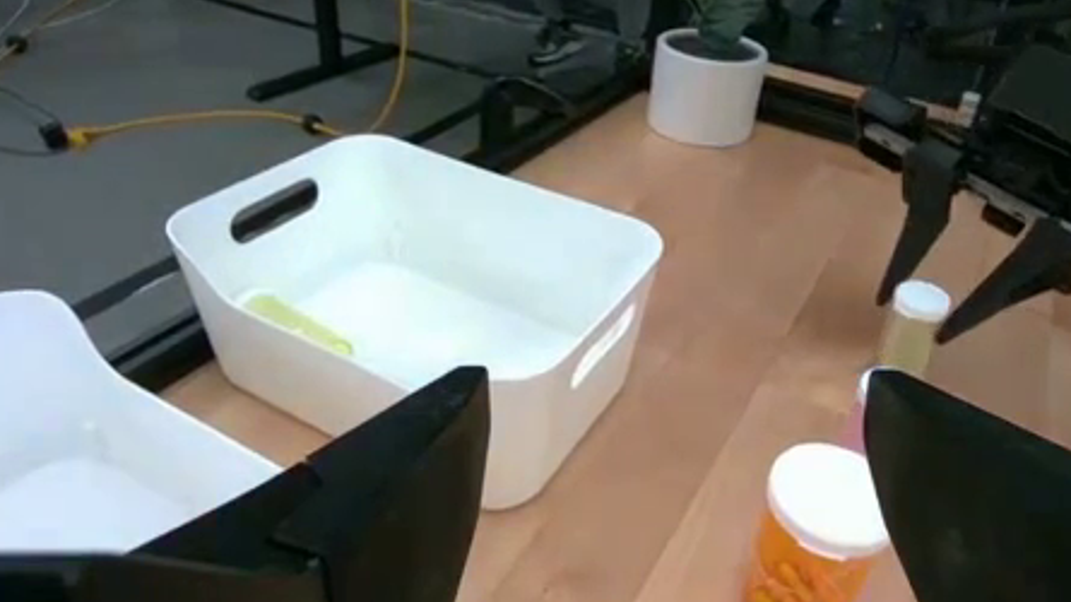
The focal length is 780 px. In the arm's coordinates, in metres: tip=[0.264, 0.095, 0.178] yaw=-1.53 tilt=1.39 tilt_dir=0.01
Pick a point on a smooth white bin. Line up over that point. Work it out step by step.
Smooth white bin: at (453, 266)
Spot straight below the gripper: below the picture
Error right in the picture ≈ -0.078 m
Error up in the picture ≈ 0.299 m
Picture right, in the arm's axes = (cos(yaw), sin(yaw)) = (cos(-1.53), sin(-1.53)) = (0.041, -0.999)
Picture up, in the arm's axes = (-sin(yaw), cos(yaw)) = (0.999, 0.041)
Move = error right × picture right + error up × picture up = -0.078 × (0.041, -0.999) + 0.299 × (0.999, 0.041) = (0.296, 0.090) m
Goal = tip + move = (0.264, 0.095) + (0.296, 0.090) = (0.560, 0.185) m
Length of the move = √(0.296² + 0.090²) = 0.309 m
Lined up already (within 0.02 m)? 0.309 ≥ 0.02, so no
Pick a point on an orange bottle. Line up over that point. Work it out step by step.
Orange bottle: at (824, 540)
Spot straight below the gripper: below the picture
Error right in the picture ≈ 0.075 m
Error up in the picture ≈ 0.086 m
Picture right, in the arm's axes = (cos(yaw), sin(yaw)) = (cos(-1.53), sin(-1.53)) = (0.041, -0.999)
Picture up, in the arm's axes = (-sin(yaw), cos(yaw)) = (0.999, 0.041)
Move = error right × picture right + error up × picture up = 0.075 × (0.041, -0.999) + 0.086 × (0.999, 0.041) = (0.089, -0.071) m
Goal = tip + move = (0.264, 0.095) + (0.089, -0.071) = (0.353, 0.024) m
Length of the move = √(0.089² + (-0.071)²) = 0.114 m
Lined up already (within 0.02 m)? 0.114 ≥ 0.02, so no
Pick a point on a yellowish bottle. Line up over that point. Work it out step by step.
Yellowish bottle: at (920, 304)
Spot straight below the gripper: below the picture
Error right in the picture ≈ 0.158 m
Error up in the picture ≈ 0.234 m
Picture right, in the arm's axes = (cos(yaw), sin(yaw)) = (cos(-1.53), sin(-1.53)) = (0.041, -0.999)
Picture up, in the arm's axes = (-sin(yaw), cos(yaw)) = (0.999, 0.041)
Move = error right × picture right + error up × picture up = 0.158 × (0.041, -0.999) + 0.234 × (0.999, 0.041) = (0.240, -0.148) m
Goal = tip + move = (0.264, 0.095) + (0.240, -0.148) = (0.504, -0.053) m
Length of the move = √(0.240² + (-0.148)²) = 0.282 m
Lined up already (within 0.02 m)? 0.282 ≥ 0.02, so no
